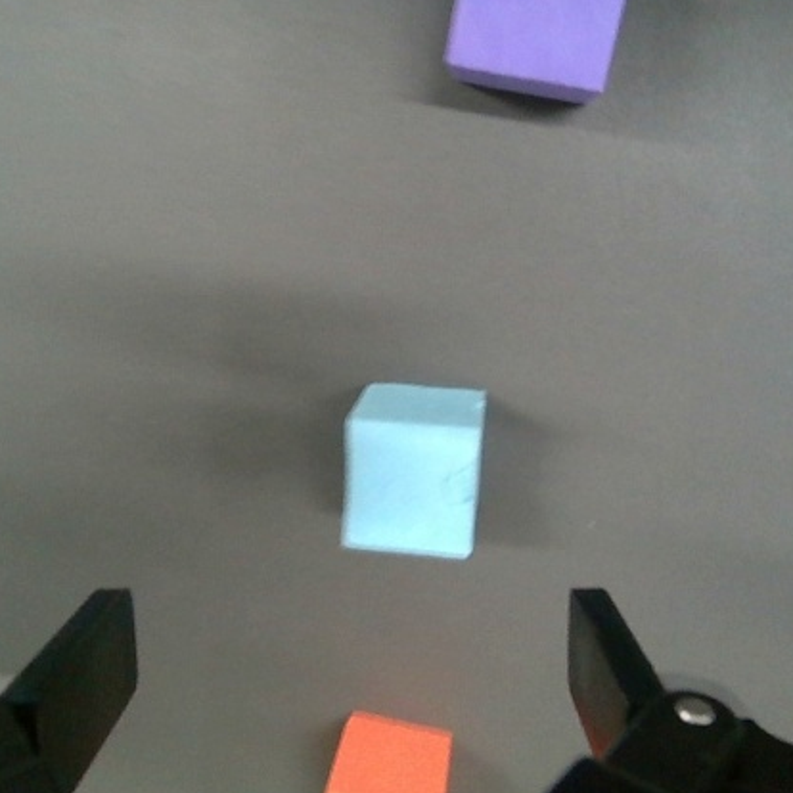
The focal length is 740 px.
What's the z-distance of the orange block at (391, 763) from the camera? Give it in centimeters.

40.1 cm.

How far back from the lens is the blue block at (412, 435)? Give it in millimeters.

324 mm.

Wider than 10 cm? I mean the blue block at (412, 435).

No.

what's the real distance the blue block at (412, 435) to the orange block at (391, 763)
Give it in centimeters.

20.3 cm.

